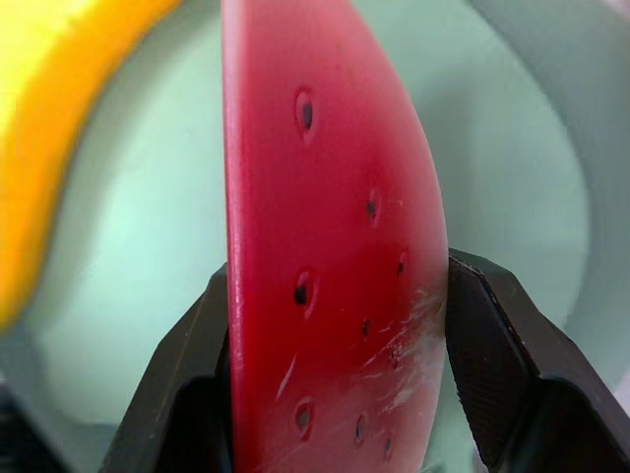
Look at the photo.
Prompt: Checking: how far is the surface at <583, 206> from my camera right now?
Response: It's about 10 centimeters away.

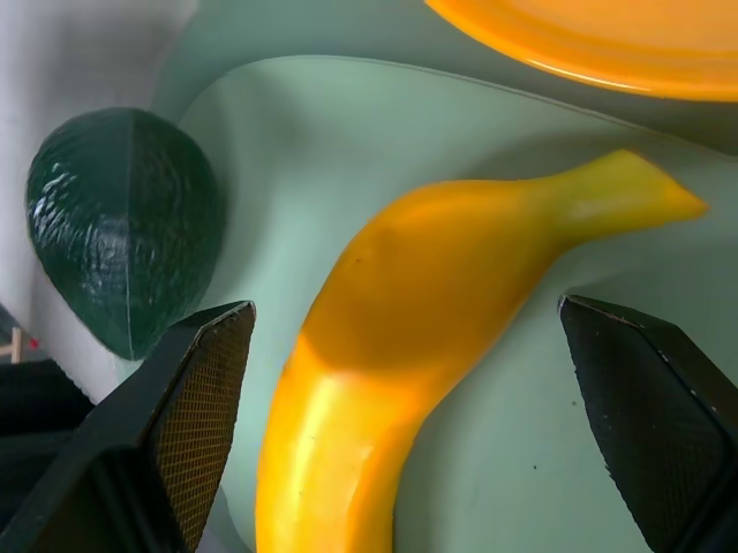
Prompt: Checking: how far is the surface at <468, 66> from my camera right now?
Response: It's about 11 centimeters away.

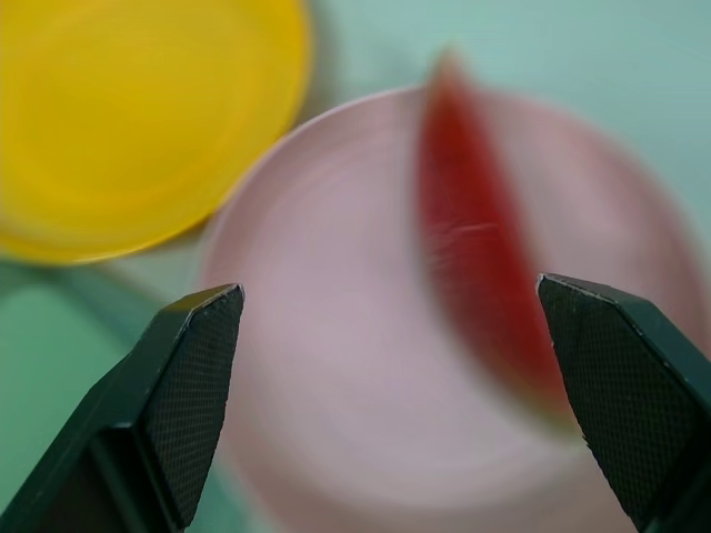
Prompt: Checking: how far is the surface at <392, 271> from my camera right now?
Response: It's about 19 centimeters away.

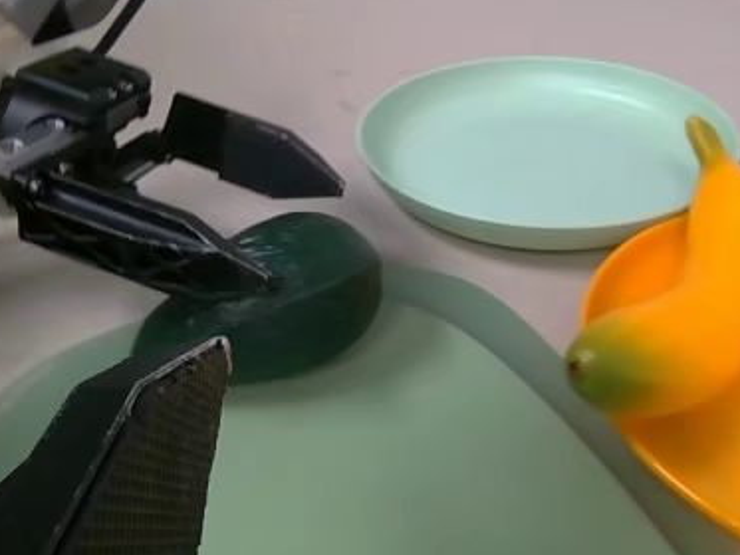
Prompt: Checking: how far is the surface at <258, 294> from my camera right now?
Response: It's about 26 centimeters away.

